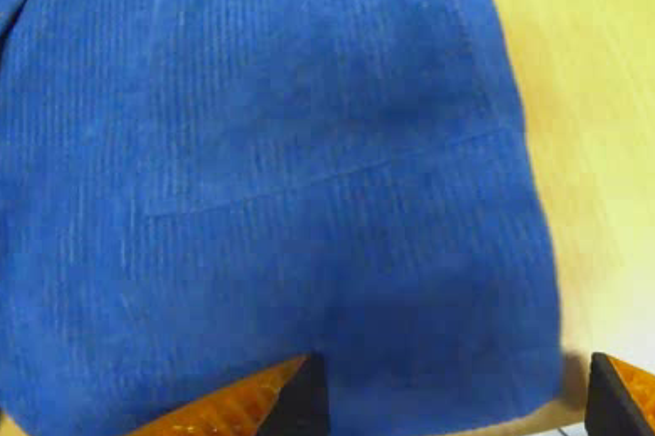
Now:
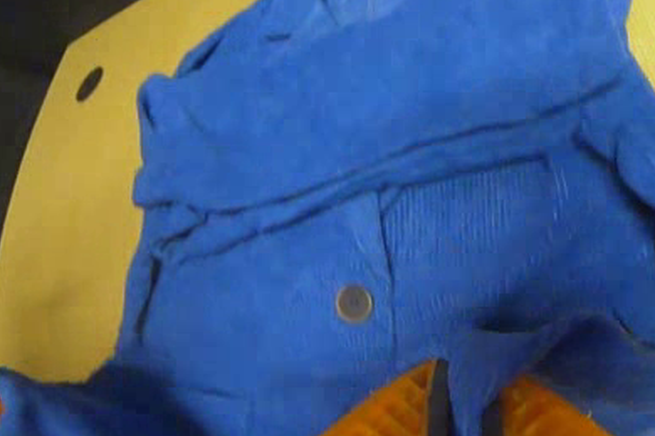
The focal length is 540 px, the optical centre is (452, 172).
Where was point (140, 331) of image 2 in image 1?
out of view
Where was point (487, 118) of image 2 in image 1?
out of view
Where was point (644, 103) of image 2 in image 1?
out of view
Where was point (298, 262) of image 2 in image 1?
out of view
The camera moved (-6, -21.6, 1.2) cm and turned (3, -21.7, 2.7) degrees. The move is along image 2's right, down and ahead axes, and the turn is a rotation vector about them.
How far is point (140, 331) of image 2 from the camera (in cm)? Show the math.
In image 1: out of view, so can't triangulate
Depth by eye ≈ 31.8 cm
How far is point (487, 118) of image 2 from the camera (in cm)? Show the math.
In image 1: out of view, so can't triangulate
Depth by eye ≈ 28.1 cm
